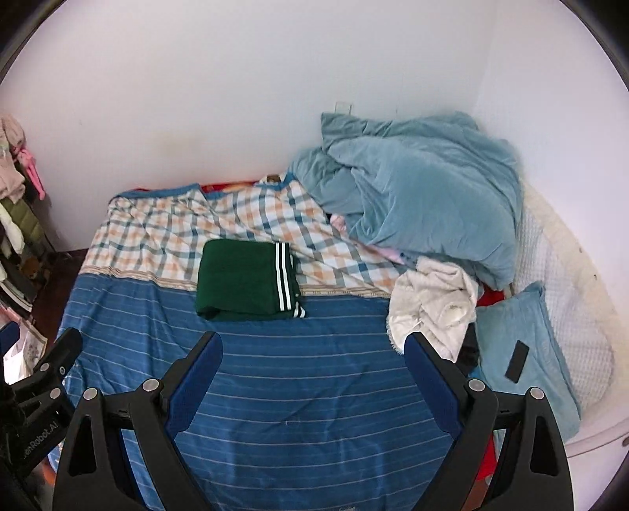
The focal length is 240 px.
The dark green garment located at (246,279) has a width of 30.9 centimeters.
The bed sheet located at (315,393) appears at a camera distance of 57.4 centimeters.
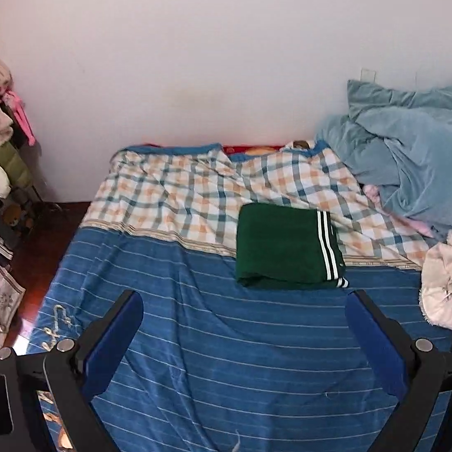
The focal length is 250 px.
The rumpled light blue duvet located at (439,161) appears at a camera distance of 58.2 centimeters.
